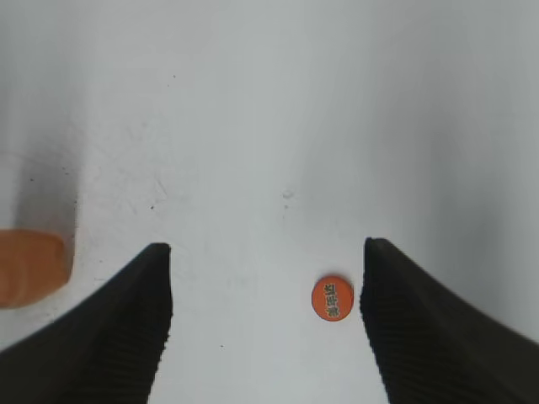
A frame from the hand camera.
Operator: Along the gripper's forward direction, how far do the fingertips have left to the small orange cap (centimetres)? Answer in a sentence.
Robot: That'd be 12.3 cm.
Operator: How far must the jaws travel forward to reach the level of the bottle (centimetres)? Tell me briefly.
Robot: About 15.6 cm, forward only.
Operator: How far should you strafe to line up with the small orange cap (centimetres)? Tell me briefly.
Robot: 4.6 cm right, more or less.
